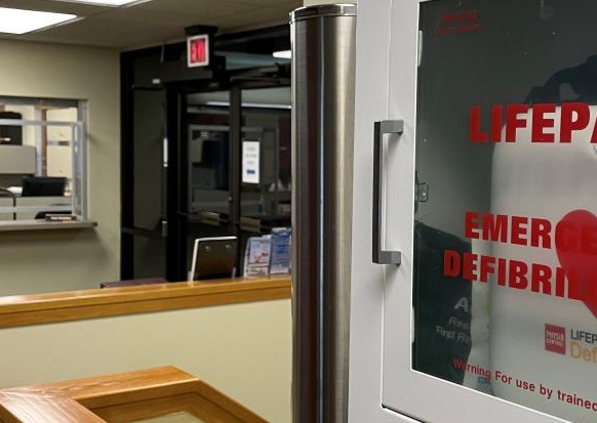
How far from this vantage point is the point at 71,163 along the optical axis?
7.85 metres

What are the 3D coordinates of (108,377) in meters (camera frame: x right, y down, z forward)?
(-0.58, 0.51, 2.65)

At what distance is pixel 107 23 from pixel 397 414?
5809mm

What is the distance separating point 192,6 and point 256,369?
2.46 meters

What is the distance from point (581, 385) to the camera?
2.12 ft

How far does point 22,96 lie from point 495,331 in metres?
7.33

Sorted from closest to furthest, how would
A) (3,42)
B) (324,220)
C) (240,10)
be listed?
(324,220), (240,10), (3,42)

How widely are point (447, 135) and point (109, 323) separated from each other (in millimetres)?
2989

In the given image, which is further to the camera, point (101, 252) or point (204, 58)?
point (101, 252)

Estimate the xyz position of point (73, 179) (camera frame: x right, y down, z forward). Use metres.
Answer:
(-1.99, -0.28, 7.80)

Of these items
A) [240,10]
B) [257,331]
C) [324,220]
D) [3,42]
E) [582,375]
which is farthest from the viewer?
[3,42]

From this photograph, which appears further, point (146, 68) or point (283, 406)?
point (146, 68)

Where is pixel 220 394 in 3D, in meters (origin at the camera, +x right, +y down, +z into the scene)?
(-0.24, 0.57, 2.69)

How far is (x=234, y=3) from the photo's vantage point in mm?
5258

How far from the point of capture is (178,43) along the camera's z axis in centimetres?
698

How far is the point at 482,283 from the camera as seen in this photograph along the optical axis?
2.42ft

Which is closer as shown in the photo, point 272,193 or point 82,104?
point 272,193

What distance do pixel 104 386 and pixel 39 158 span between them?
552cm

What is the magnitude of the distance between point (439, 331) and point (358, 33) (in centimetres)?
29

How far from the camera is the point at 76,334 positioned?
3.48 m

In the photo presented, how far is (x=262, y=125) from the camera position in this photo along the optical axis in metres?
6.30

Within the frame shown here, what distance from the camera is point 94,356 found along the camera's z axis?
3527 mm

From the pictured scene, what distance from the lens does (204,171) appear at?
6.97m
